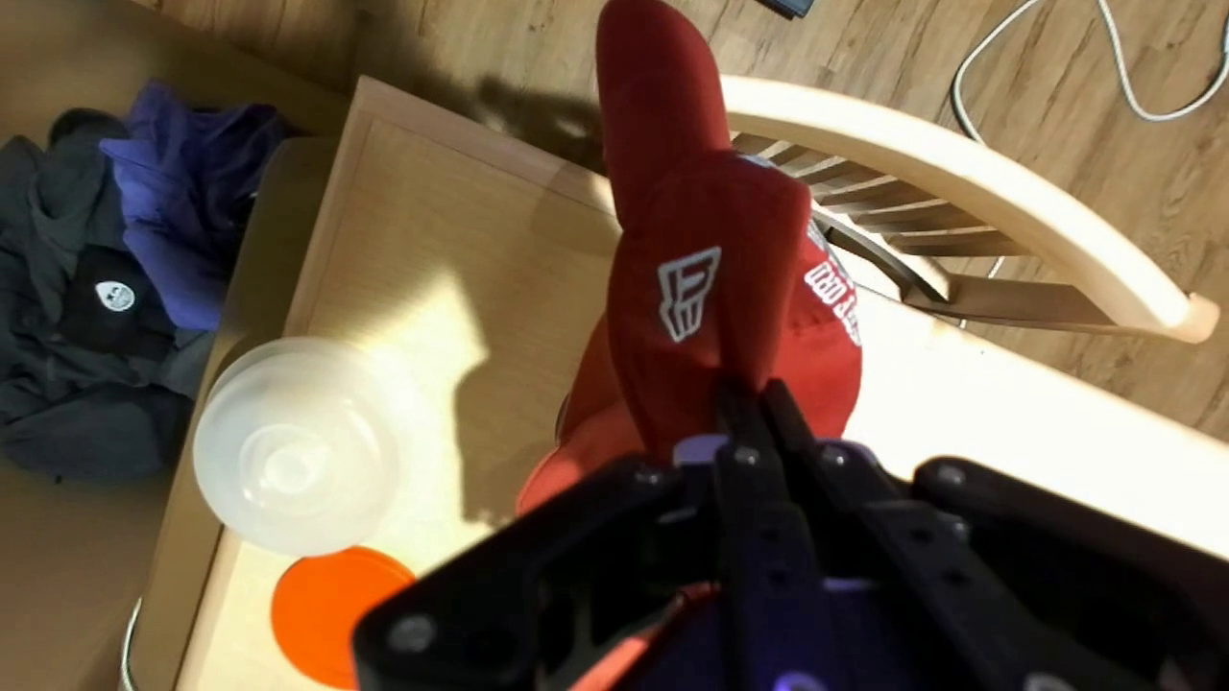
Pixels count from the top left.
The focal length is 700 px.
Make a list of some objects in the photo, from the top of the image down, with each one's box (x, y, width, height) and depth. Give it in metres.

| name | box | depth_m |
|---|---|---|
| wooden chair | [723, 77, 496, 266] | 0.597 |
| purple cloth | [100, 82, 186, 248] | 0.780 |
| dark gray clothing | [0, 109, 211, 370] | 0.831 |
| translucent plastic bowl | [193, 338, 207, 218] | 0.594 |
| orange round lid | [271, 547, 143, 142] | 0.686 |

